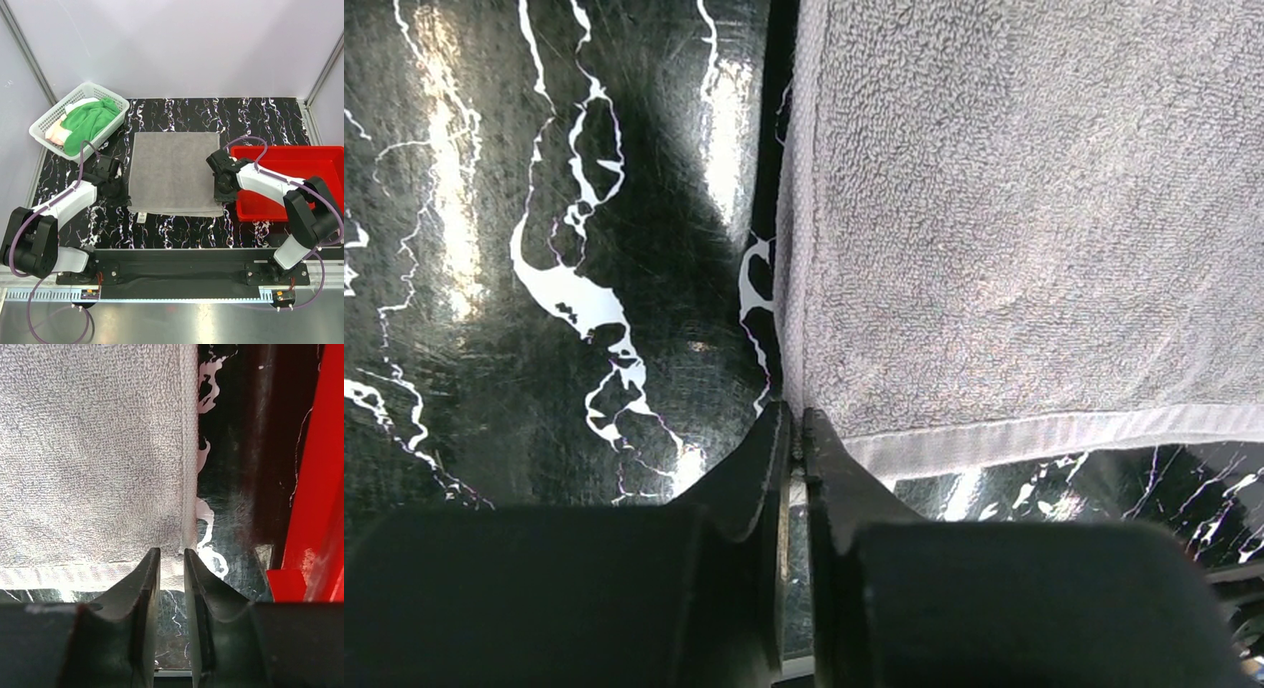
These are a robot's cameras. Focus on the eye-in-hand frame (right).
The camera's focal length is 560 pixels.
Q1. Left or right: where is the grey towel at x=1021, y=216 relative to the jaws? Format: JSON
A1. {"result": "right"}

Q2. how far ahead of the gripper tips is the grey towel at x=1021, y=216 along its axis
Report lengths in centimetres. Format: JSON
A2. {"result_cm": 5.3}

